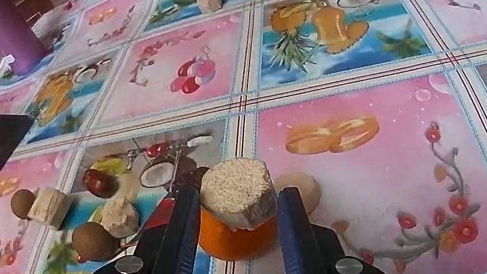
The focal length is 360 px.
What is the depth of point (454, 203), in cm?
14.3
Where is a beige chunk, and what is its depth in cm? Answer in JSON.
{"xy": [238, 193], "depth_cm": 12.0}
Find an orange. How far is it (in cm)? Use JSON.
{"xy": [226, 243], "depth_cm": 15.1}
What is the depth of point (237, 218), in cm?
12.1
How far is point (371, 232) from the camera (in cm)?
15.1
